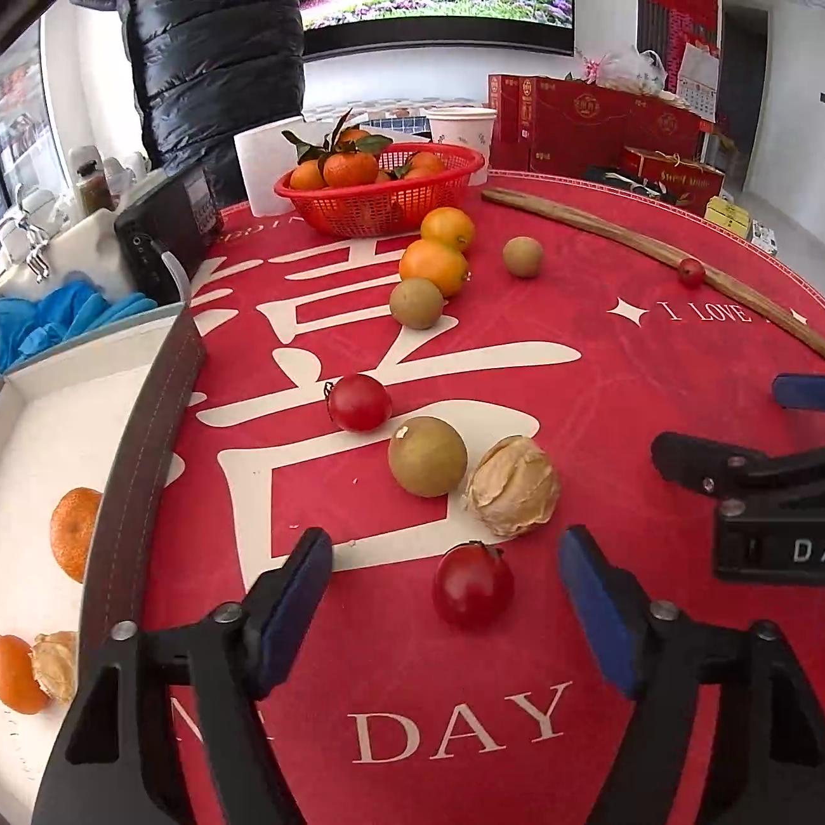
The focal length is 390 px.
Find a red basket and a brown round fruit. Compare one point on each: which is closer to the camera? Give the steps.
Red basket: at (384, 191), depth ≈ 20.9 cm
Brown round fruit: at (427, 455), depth ≈ 11.8 cm
Compare the depths: 11.8 < 20.9
Answer: brown round fruit
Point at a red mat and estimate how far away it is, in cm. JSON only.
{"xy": [518, 394], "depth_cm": 16.1}
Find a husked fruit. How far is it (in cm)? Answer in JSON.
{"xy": [513, 486], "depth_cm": 10.9}
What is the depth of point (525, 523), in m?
0.111
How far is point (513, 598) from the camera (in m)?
0.111
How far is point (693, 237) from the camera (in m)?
0.284
